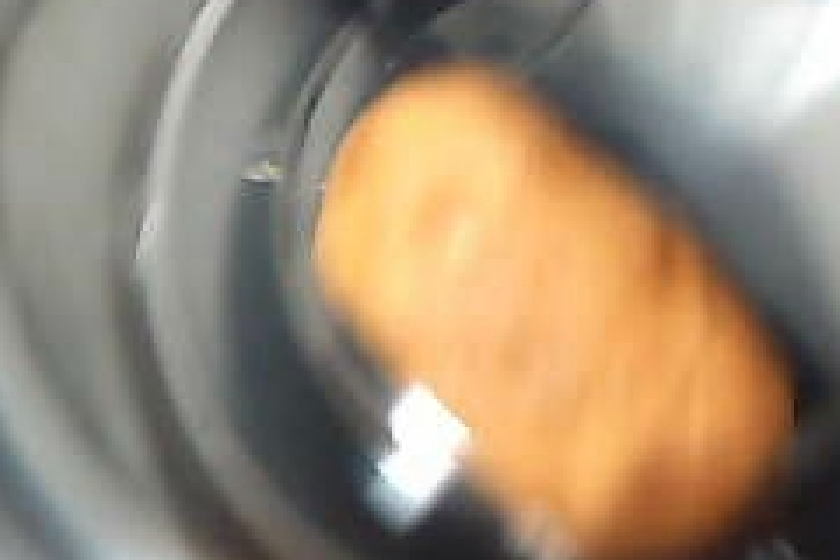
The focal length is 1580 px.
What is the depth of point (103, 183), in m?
0.312
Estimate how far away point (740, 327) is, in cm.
25.7
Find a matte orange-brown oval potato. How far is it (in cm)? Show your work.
Location: (488, 250)
Edges: (375, 99), (729, 533)
Size in the image = √((729 − 375)² + (533 − 99)²) = 560 px
True size ≈ 9.4 cm
Distance = focal length × true size / size in the image = 1580 × 9.4 / 560 = 26.5 cm
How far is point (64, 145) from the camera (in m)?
0.300
